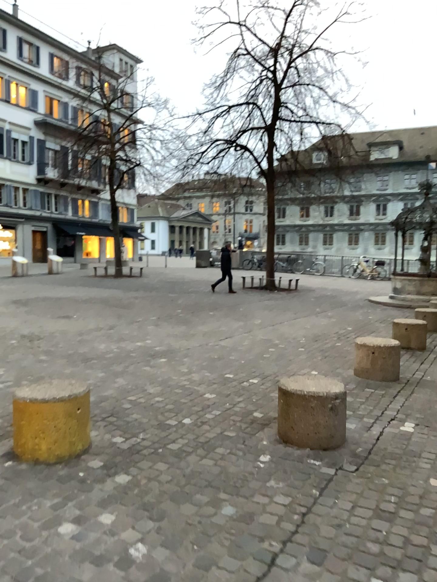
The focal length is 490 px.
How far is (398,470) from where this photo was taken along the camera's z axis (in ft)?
10.1

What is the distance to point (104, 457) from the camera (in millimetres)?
3178

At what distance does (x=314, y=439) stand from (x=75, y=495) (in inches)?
63.0

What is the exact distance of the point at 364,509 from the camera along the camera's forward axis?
102 inches

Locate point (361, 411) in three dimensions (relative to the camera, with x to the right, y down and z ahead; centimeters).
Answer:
(125, 110, 422)

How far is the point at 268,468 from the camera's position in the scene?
3068mm

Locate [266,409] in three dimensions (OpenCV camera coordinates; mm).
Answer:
(419, 1073, 4180)

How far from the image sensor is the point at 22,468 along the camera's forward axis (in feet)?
9.85

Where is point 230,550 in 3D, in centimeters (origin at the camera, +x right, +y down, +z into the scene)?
(6, 122, 223)

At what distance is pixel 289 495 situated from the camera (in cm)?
273

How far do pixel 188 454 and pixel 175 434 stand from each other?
360 millimetres

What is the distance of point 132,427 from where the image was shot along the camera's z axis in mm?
3701

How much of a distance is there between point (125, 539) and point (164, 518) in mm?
245

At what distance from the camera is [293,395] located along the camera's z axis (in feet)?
11.1

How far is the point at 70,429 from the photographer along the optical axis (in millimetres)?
3102
